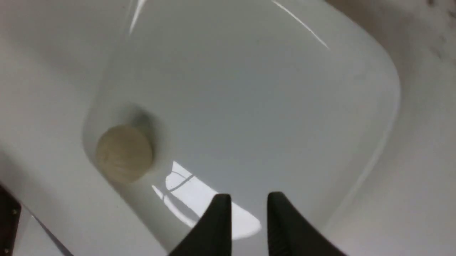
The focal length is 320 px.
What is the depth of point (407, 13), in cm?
20.2
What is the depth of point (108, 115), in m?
0.368
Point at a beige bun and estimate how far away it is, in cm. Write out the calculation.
Location: (124, 153)
Opposite edges: (105, 132), (144, 174)
Span in pixels = √((144 - 105)² + (174 - 132)²) = 57 px
Real span ≈ 6.0 cm
Distance = focal length · real span / span in pixels = 320 · 6.0 / 57 = 33.7 cm
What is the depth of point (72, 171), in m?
0.412
